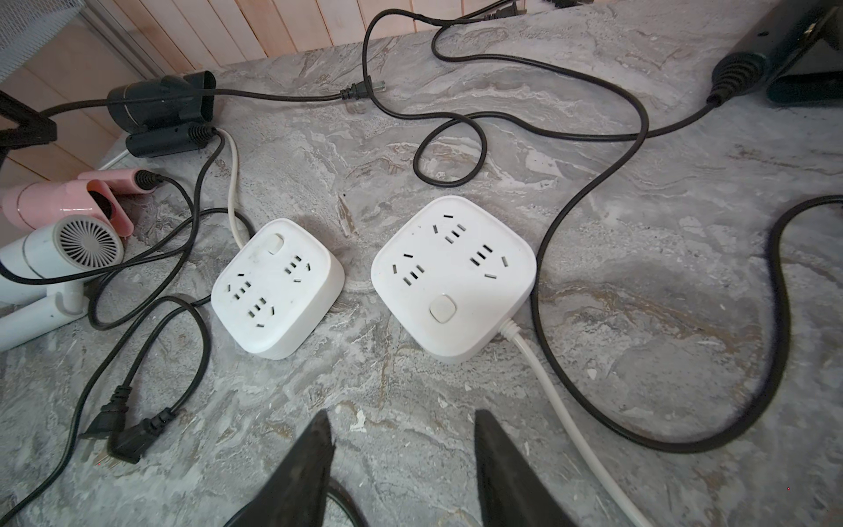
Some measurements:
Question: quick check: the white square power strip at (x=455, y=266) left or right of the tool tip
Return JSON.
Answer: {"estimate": "right"}

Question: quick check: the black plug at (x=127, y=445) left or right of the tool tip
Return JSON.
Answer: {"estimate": "left"}

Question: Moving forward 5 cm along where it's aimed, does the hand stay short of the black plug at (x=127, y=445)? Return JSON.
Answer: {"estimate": true}

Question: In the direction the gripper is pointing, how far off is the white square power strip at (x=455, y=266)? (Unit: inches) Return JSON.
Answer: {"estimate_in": 4.8}

